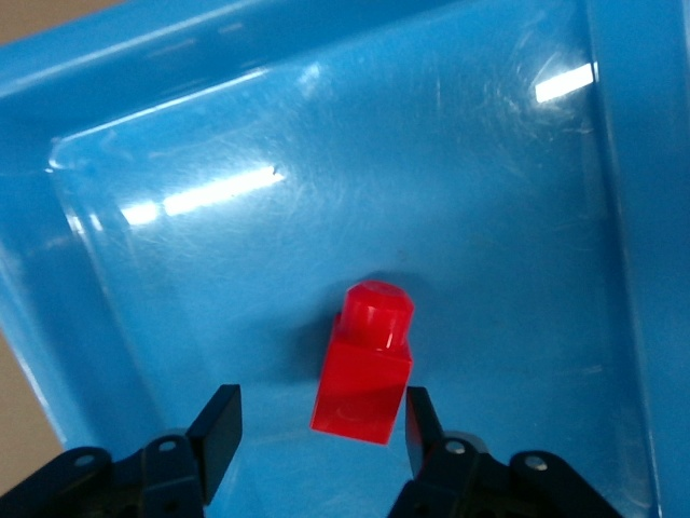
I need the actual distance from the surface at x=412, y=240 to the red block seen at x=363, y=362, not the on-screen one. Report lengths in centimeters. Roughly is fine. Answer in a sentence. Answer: The distance is about 5 centimeters.
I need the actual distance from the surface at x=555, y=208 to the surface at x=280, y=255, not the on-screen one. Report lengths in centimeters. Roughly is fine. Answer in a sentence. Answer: The distance is about 11 centimeters.
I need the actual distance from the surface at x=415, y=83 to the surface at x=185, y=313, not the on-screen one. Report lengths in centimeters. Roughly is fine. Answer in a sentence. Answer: The distance is about 13 centimeters.
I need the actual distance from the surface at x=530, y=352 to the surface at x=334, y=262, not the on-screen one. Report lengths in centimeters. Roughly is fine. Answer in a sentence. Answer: The distance is about 9 centimeters.
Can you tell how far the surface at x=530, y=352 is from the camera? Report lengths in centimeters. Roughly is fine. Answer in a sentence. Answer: It's 18 centimeters away.
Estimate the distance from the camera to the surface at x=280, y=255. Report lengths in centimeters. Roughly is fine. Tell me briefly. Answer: 17 centimeters from the camera.
